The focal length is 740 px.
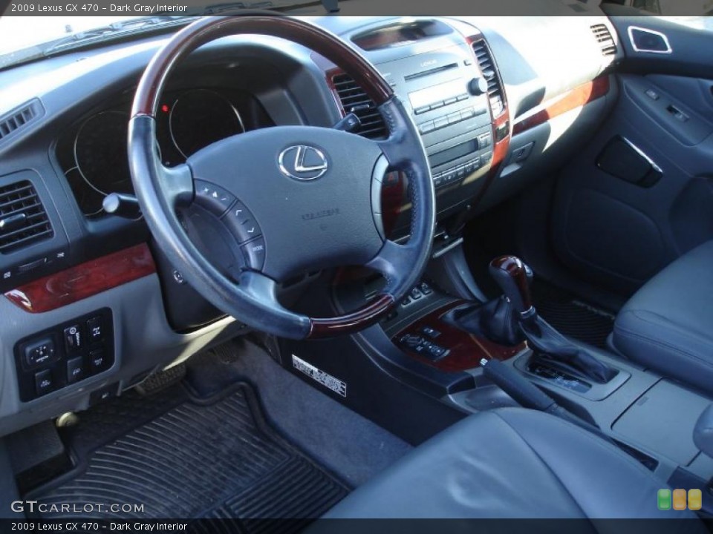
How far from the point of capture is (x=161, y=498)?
197 cm

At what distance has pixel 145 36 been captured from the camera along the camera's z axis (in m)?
1.75

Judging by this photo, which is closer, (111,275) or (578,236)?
(111,275)

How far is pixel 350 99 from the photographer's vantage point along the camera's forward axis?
1.76 meters

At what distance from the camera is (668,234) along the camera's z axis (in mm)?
2580

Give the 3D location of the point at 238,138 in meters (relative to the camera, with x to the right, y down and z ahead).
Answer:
(-0.21, -0.23, 1.33)

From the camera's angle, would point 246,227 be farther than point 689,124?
No

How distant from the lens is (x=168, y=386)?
2.26 m

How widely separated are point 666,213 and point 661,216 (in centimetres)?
2

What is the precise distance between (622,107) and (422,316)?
3.75ft

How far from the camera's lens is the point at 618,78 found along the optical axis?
2.69 metres

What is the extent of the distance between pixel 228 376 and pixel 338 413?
0.39 meters

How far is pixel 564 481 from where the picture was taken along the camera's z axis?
125cm

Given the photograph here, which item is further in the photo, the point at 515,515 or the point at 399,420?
the point at 399,420

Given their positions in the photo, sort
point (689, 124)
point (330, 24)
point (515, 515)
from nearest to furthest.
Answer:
point (515, 515) < point (330, 24) < point (689, 124)

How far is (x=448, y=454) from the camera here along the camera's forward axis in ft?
4.29

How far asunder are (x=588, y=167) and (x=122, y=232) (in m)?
1.85

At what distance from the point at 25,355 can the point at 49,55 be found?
68 cm

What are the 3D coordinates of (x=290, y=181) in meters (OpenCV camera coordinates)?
(-0.12, -0.15, 1.32)

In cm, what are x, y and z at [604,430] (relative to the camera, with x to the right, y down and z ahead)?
(59, 39, 176)

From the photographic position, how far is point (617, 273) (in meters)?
2.74

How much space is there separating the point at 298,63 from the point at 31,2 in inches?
23.2

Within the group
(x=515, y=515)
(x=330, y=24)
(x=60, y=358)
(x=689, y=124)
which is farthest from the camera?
(x=689, y=124)
